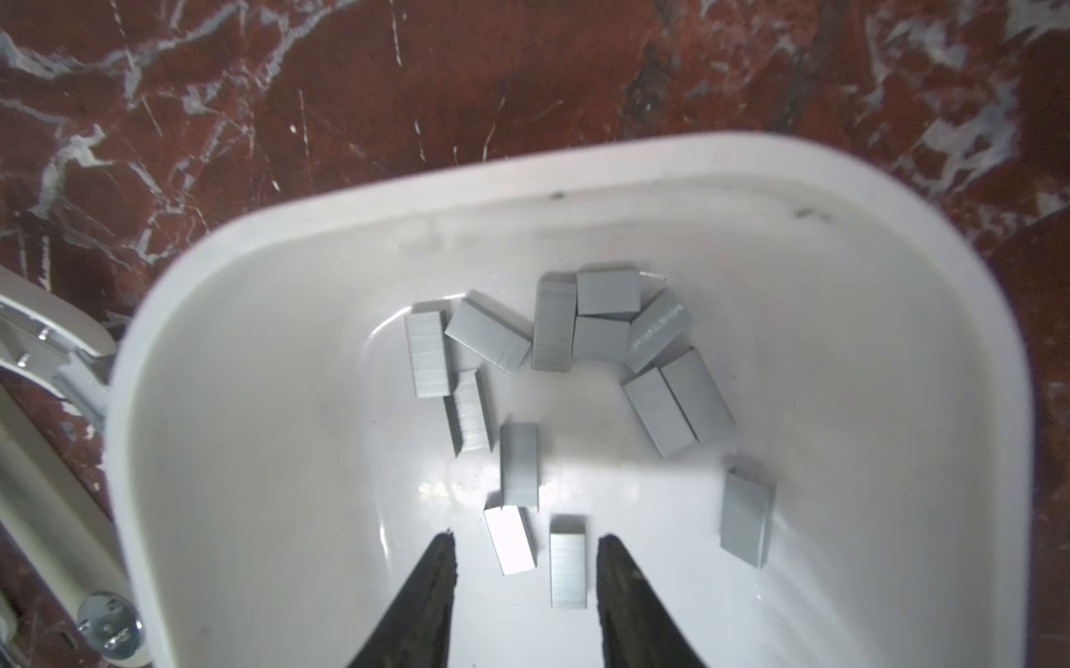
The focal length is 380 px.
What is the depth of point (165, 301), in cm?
6.8
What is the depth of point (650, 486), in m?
0.130
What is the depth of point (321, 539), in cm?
12.1
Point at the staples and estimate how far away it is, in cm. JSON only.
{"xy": [551, 323], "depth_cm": 12.0}
